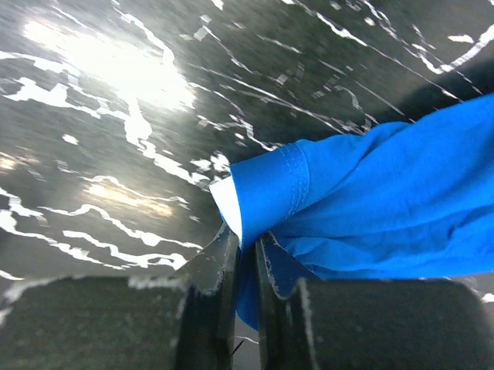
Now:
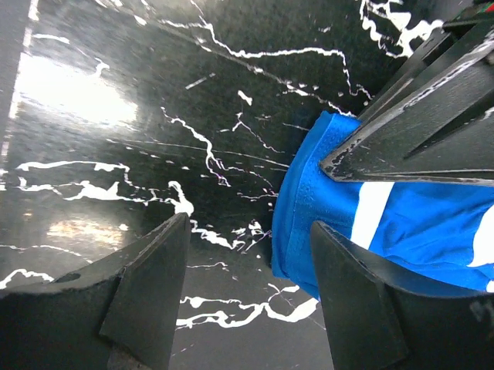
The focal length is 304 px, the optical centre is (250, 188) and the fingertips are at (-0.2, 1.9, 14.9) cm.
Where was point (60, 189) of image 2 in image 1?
[0, 84]
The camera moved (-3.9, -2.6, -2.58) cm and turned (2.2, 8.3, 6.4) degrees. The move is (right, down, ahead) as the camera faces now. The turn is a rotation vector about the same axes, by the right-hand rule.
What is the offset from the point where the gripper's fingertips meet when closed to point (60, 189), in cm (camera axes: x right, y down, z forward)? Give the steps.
Same point in image 1: (0, 84)
Lens distortion: small
Corrected for the turn = (0, 84) rotated by (-2.2, -8.3, -6.4) degrees = (-92, 117)
Parallax in x = -92 - 60 = -152 px
Pixels from centre = -92 - 250 = -342 px
Depth = (focal length * move right - pixels from centre * move ahead) / parallax = (304 * (-3.9) - (-342) * (-2.58)) / (-152) = (-1185.6 - 882.36) / (-152) = -2067.96 / (-152) = 13.6 cm
Right of the camera = (x - centre x) * depth / focal length = (60 - 250) * 13.6 / 304 = -8.5 cm
Down from the camera = (y - centre y) * depth / focal length = (189 - 188) * 13.6 / 304 = 0.0 cm
From the fingertips = (right, down, depth) - fingertips = (-8.5, 0.0, 13.6) - (-0.2, 1.9, 14.9) = (-8.3, -1.9, -1.3) cm
Between the fingers? no
